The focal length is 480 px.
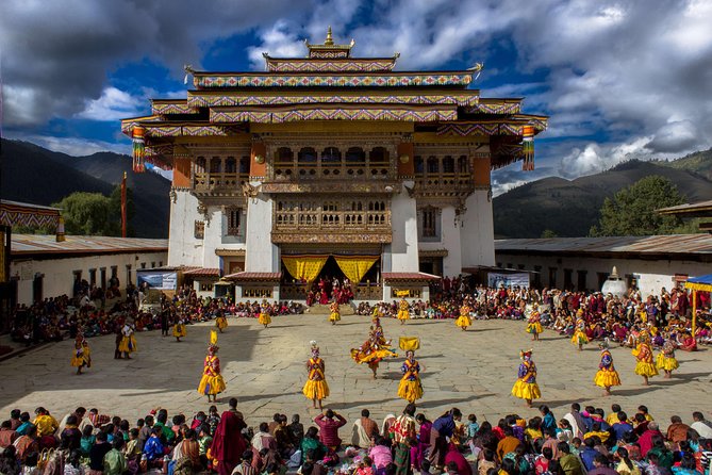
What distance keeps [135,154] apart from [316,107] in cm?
1075

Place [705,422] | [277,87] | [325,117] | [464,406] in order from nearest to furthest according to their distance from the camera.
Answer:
[705,422]
[464,406]
[325,117]
[277,87]

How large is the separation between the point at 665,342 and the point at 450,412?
8.49 m

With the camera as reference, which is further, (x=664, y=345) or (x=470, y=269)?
(x=470, y=269)

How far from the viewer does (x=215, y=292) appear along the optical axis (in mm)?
26703

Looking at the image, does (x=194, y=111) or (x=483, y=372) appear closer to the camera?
(x=483, y=372)

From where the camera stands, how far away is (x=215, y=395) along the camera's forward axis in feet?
36.9

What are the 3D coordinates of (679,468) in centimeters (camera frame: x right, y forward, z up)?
(461, 685, -329)

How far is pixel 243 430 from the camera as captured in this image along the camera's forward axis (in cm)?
856

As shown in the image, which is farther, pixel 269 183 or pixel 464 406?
pixel 269 183

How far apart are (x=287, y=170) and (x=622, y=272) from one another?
1875 cm

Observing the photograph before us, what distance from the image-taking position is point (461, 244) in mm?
29953

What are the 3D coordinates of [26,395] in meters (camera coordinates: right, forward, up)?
(-7.85, 11.42, -3.76)

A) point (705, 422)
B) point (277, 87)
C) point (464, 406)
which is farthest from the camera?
point (277, 87)

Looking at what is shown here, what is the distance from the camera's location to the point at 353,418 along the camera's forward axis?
10195 mm

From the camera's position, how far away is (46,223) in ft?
62.7

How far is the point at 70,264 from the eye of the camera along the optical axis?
25.8 metres

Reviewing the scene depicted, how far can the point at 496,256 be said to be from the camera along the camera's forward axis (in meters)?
42.9

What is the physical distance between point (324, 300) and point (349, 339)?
759 centimetres

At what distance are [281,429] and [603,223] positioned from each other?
57421 millimetres

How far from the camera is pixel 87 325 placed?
1947 centimetres

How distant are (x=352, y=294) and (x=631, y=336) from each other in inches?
544

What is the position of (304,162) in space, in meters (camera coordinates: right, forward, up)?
(-2.83, 26.59, 4.16)
